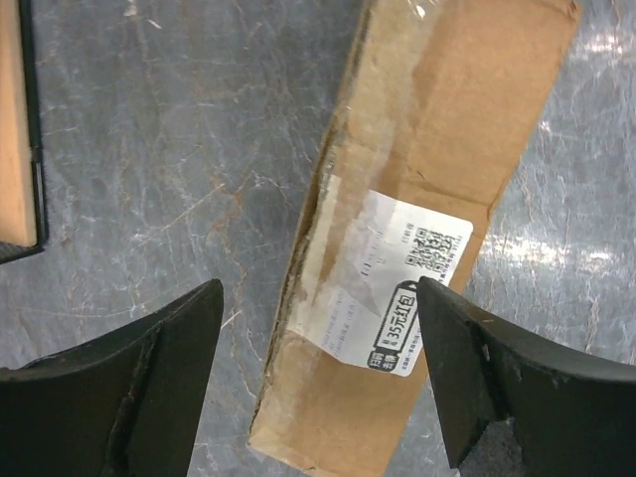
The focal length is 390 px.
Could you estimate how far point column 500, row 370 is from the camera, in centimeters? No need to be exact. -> 8
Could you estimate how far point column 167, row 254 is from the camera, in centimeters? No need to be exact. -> 27
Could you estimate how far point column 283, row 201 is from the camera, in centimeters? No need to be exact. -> 25
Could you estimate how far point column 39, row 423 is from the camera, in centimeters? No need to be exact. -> 6
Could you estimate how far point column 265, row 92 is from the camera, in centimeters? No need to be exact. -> 23
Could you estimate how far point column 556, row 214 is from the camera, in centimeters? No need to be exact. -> 21
